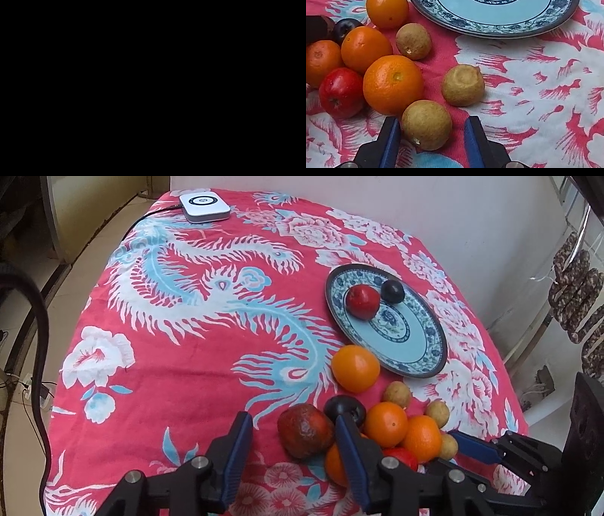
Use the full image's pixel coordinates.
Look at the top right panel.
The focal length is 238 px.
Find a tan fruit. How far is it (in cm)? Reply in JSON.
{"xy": [427, 124], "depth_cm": 11.0}
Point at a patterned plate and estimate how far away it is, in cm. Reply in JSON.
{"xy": [556, 13], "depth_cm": 15.9}
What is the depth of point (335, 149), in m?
0.130
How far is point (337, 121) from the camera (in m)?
0.139
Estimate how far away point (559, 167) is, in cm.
10.6
